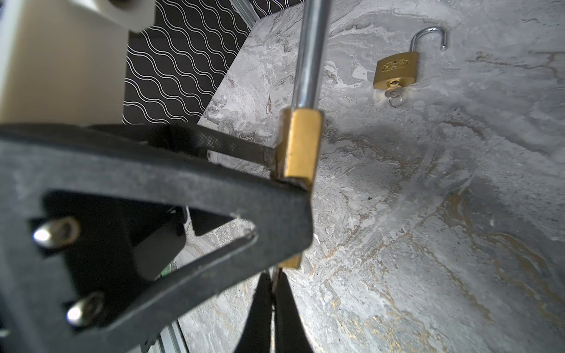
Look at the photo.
the point at <184, 127> camera distance (mm): 114
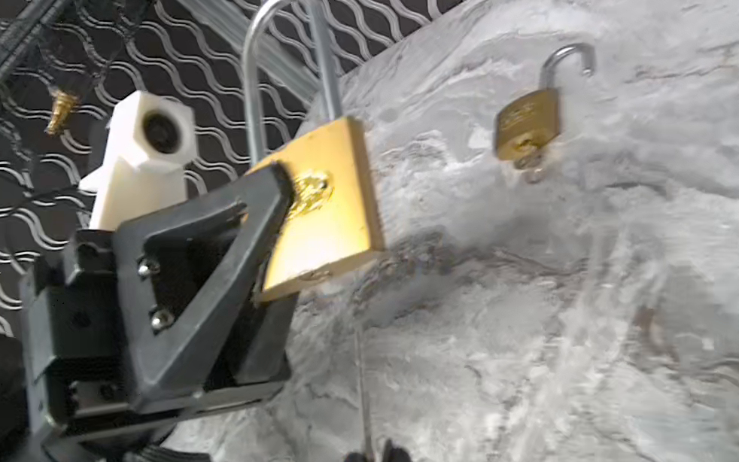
the point at <738, 259> camera distance (mm): 222
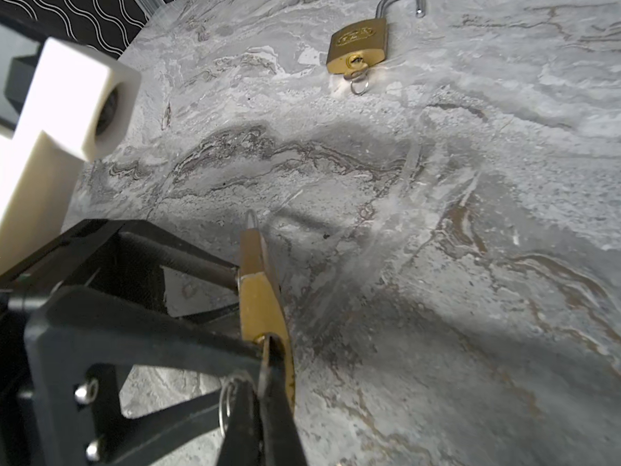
the point at <66, 76> camera distance (mm): 91
